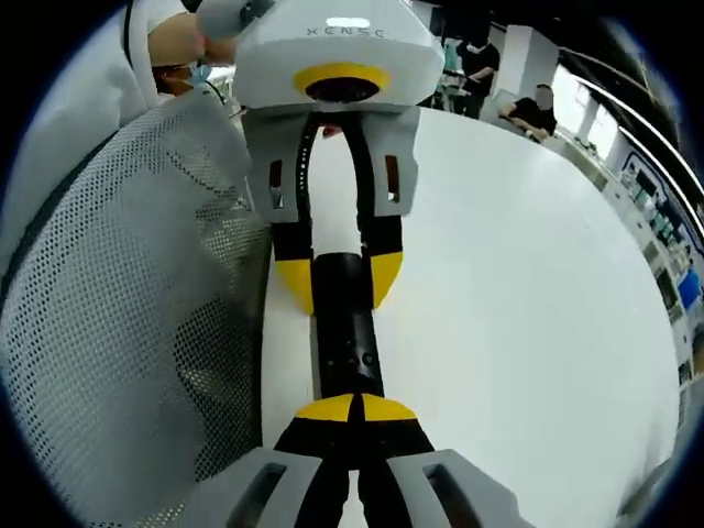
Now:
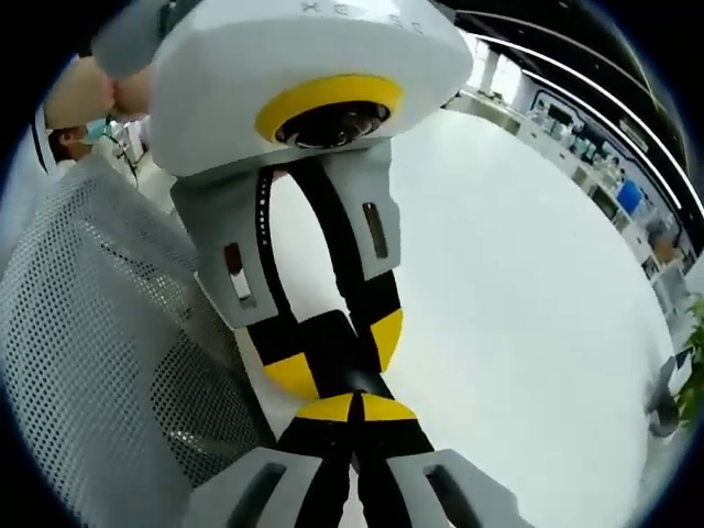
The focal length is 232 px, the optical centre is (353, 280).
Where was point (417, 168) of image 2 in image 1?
[482, 178]
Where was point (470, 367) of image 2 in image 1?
[458, 353]
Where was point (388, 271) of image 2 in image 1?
[396, 215]
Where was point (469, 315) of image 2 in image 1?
[478, 307]
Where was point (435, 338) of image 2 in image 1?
[435, 311]
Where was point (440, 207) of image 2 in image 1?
[489, 213]
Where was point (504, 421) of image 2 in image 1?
[472, 427]
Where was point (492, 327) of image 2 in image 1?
[497, 328]
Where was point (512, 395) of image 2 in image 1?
[491, 404]
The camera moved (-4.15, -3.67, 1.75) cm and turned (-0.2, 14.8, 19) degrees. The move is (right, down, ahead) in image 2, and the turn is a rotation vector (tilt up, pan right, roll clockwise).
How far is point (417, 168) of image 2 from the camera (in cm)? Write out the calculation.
In image 1: (482, 178)
Lens distortion: too large to triangulate
Estimated depth ≈ 32.7 cm
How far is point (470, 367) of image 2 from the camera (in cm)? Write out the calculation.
In image 1: (458, 353)
Lens distortion: too large to triangulate
Estimated depth ≈ 16.0 cm
